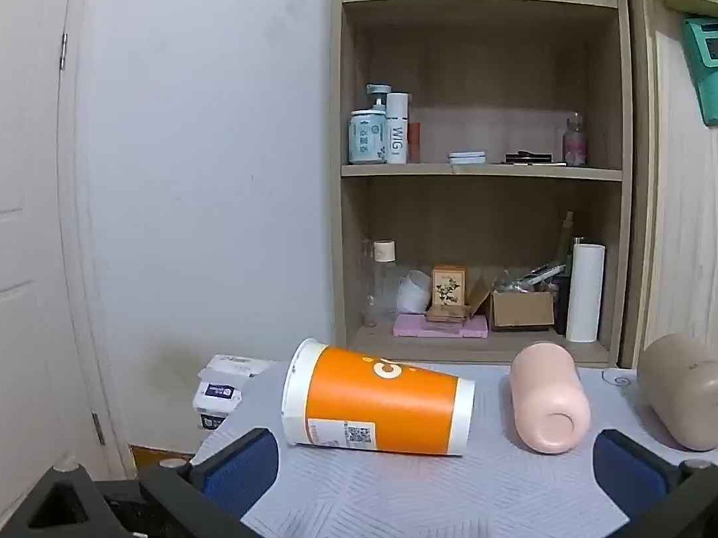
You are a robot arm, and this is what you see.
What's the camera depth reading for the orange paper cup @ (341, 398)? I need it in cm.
Approximately 34.7 centimetres
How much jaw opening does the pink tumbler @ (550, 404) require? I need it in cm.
Approximately 5.5 centimetres
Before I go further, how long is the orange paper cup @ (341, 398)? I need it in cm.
Approximately 13.7 centimetres
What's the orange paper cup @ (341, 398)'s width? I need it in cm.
Approximately 6.8 centimetres
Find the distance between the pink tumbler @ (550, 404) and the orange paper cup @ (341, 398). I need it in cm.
Approximately 15.3 centimetres
